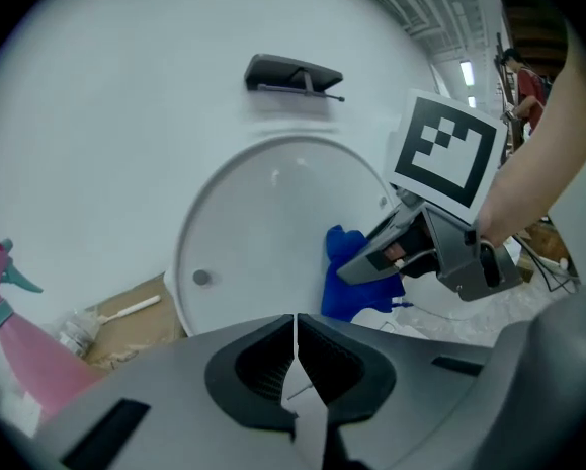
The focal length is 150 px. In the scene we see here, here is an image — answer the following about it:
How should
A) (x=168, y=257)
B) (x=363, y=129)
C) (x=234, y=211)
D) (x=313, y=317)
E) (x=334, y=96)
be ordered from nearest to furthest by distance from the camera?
(x=313, y=317) → (x=234, y=211) → (x=168, y=257) → (x=334, y=96) → (x=363, y=129)

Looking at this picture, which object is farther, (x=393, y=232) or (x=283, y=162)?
(x=283, y=162)

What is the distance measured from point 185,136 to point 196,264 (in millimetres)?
341

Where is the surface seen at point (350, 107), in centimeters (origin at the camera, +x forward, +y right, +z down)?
(49.5, 23.0, -51.4)

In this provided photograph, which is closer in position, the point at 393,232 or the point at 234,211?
the point at 393,232

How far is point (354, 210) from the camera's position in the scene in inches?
8.53

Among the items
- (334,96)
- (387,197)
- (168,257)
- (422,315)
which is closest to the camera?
(387,197)

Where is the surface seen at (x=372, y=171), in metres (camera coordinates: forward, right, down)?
(0.219, 0.127, -0.102)

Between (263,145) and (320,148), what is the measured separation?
7.2 centimetres

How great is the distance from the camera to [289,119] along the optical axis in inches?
15.57

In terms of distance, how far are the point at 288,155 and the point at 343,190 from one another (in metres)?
0.089

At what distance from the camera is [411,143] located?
70 mm

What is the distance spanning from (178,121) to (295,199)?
36.6 cm

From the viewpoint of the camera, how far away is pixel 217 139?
319 mm

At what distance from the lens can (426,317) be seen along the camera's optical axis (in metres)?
0.626

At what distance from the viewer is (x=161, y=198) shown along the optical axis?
0.286 meters

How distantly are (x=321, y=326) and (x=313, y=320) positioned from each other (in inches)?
0.40

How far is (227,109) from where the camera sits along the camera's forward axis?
31.1 cm

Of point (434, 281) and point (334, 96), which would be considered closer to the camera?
point (334, 96)

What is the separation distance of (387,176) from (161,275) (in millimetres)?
454

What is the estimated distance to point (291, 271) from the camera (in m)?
0.186

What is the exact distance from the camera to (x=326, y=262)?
20.8 cm

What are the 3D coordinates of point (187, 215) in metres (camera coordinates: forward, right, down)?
(0.122, -0.094, -0.018)
